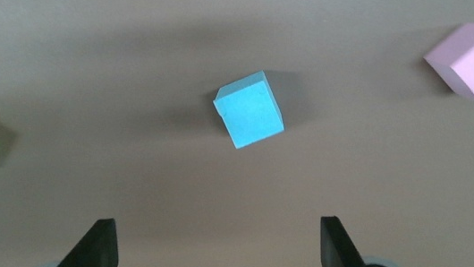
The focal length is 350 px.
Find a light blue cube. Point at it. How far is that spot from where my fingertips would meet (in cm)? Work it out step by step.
Where the fingertips would meet: at (220, 221), depth ≈ 16.4 cm
Light blue cube: at (249, 110), depth ≈ 37.6 cm
Ahead = object depth − fingertip depth = 37.6 − 16.4 = 21.2 cm
Right of the fingertips ≈ 1.9 cm
Down from the fingertips ≈ -4.3 cm
Total distance = √(ahead² + right² + down²) = √(21.2² + 1.9² + (-4.3)²) = 21.7 cm
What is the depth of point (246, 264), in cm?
50.2
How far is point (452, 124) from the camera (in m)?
0.426
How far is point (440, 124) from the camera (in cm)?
42.6
